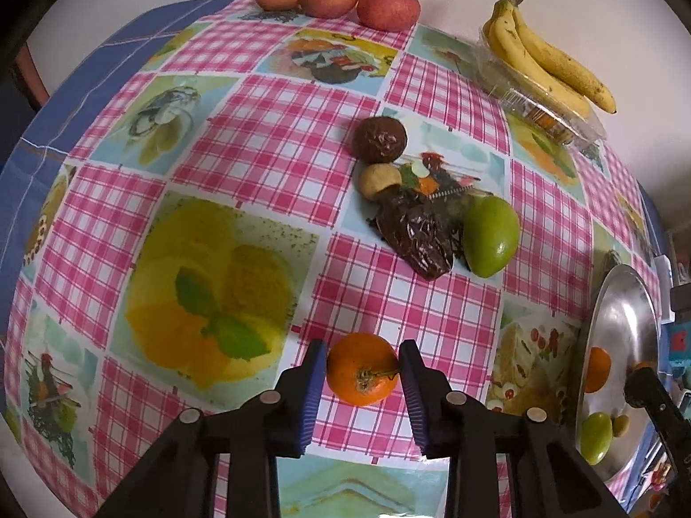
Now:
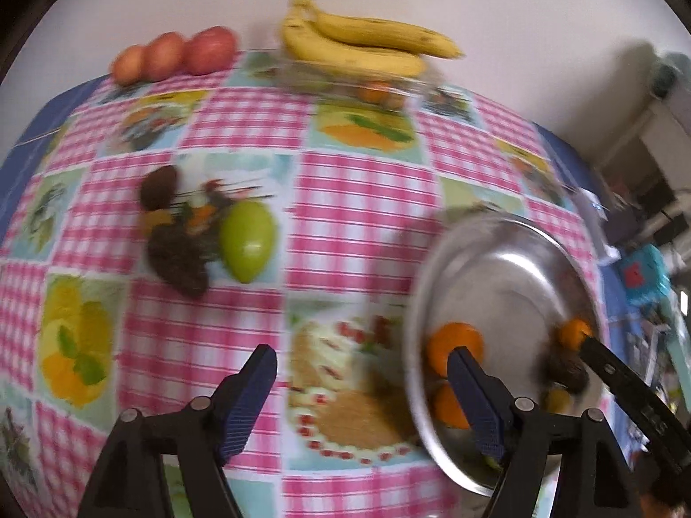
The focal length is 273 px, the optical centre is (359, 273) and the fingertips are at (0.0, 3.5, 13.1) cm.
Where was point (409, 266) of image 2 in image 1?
[573, 292]
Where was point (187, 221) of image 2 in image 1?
[414, 189]
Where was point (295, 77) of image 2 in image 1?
[492, 76]
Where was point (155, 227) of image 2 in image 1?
[392, 186]
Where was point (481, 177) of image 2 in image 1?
[613, 228]
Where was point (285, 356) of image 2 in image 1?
[495, 352]
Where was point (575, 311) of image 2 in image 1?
[645, 358]
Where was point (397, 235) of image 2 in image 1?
[569, 263]
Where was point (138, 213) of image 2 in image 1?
[339, 156]
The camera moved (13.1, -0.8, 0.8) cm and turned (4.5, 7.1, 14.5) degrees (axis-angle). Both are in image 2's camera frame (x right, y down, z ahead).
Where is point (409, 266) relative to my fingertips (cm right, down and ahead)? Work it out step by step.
Same point in image 1: (573, 292)
Lens distortion: too large to triangulate
Estimated depth ≈ 20.6 cm
Right of the camera = (x - centre x) * depth / focal length = (409 - 359) * 20.6 / 273 = 3.8 cm
Down from the camera = (y - centre y) * depth / focal length = (266 - 273) * 20.6 / 273 = -0.5 cm
Offset = (right, down, depth) - fingertips = (3.8, -0.5, 20.6) - (0.0, 3.5, 13.1) = (3.8, -4.0, 7.5) cm
If I closed now, would that point be between the fingertips? no
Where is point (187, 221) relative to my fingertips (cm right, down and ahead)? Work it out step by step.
Same point in image 1: (414, 189)
Lens distortion: too large to triangulate
Estimated depth ≈ 17.8 cm
Right of the camera ≈ -13.3 cm
Down from the camera ≈ -4.1 cm
Offset = (right, down, depth) - fingertips = (-13.3, -4.1, 17.8) - (0.0, 3.5, 13.1) = (-13.3, -7.6, 4.7) cm
If I closed now, would that point be between the fingertips? no
